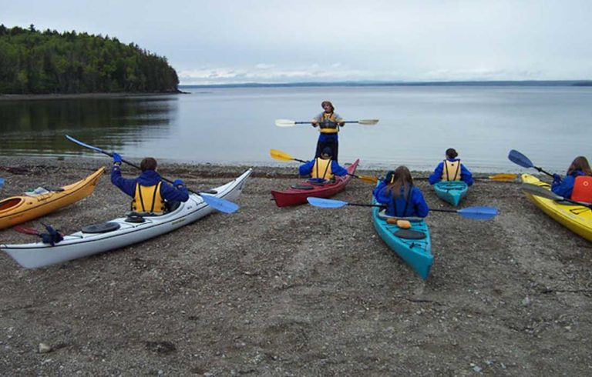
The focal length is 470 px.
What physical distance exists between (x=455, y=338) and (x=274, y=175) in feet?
31.9

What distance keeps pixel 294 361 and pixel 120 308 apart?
2.21 metres

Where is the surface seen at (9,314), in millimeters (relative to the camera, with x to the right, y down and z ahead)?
(-3155, 1389, 5230)

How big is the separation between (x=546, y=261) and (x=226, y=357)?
182 inches

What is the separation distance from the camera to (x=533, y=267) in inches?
250

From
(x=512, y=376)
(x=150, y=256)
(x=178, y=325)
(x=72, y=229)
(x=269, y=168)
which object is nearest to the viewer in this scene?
(x=512, y=376)

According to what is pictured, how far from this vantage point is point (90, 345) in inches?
183

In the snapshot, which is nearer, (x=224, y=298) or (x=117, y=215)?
(x=224, y=298)

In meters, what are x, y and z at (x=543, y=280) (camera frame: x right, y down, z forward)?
(3.11, 1.16, 5.97)

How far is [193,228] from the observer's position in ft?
25.7

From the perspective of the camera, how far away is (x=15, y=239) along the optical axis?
7566 mm

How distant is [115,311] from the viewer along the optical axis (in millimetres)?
5312

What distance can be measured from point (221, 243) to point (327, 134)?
4413 millimetres

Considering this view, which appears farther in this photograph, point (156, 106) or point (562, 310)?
point (156, 106)

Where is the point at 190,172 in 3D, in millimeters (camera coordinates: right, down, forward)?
(-3238, -483, 14500)

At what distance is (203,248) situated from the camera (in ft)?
22.8

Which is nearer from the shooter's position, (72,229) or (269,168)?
(72,229)

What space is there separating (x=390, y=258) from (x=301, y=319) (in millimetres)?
1938

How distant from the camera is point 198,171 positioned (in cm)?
1469

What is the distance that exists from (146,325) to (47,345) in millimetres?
932

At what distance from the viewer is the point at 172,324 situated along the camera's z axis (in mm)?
5039

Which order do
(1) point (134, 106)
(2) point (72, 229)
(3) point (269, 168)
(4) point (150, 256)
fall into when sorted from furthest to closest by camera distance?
(1) point (134, 106) > (3) point (269, 168) > (2) point (72, 229) > (4) point (150, 256)

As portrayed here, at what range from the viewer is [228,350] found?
14.9ft
